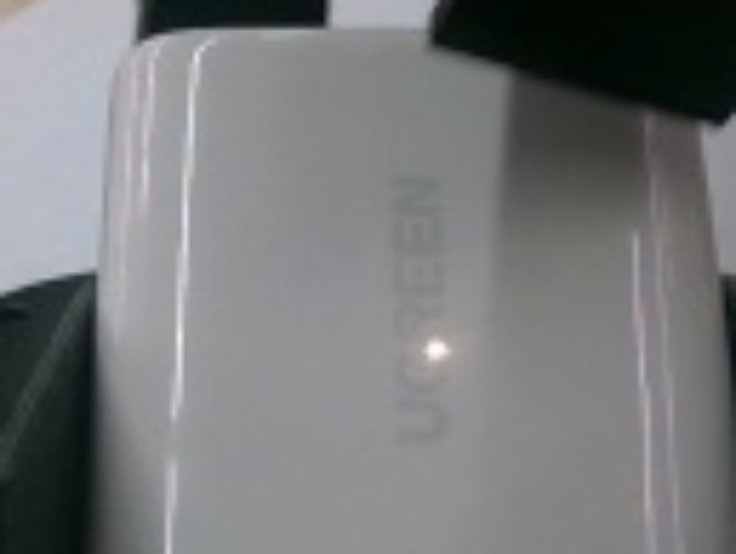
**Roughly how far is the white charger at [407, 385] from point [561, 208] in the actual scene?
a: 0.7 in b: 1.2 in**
a

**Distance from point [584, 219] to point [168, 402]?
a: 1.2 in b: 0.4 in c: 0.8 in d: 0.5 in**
a

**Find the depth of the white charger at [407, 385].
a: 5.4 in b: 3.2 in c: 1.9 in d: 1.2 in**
b

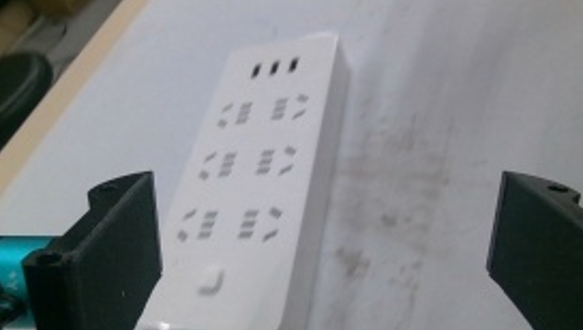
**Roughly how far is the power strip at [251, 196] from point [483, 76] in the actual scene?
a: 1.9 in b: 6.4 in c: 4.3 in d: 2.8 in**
b

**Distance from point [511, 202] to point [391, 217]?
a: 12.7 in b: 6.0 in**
b

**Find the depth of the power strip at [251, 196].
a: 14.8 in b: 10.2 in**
b

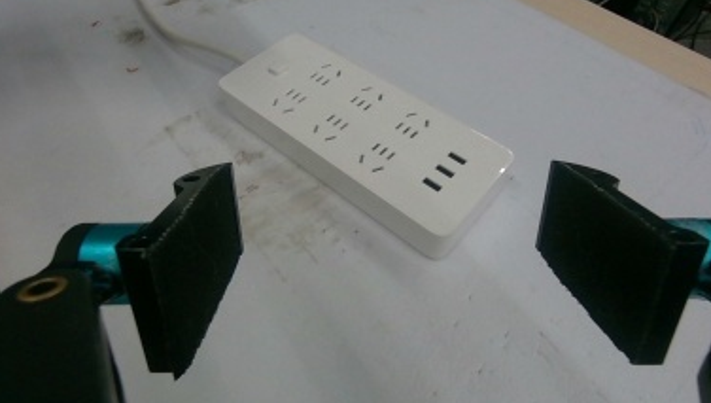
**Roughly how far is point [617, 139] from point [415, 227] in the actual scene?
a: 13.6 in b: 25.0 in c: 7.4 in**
c

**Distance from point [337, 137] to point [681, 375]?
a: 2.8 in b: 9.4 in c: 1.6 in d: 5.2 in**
b

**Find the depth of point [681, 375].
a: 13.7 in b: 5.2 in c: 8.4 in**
c

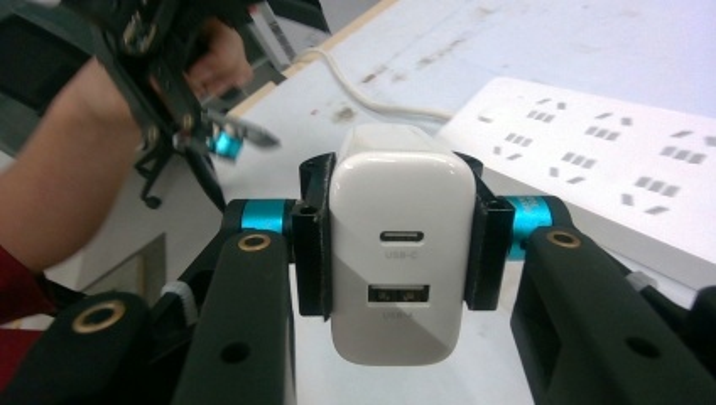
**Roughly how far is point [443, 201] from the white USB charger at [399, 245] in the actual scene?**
0.6 in

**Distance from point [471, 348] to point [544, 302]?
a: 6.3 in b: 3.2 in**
a

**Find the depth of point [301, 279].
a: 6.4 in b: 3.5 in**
b

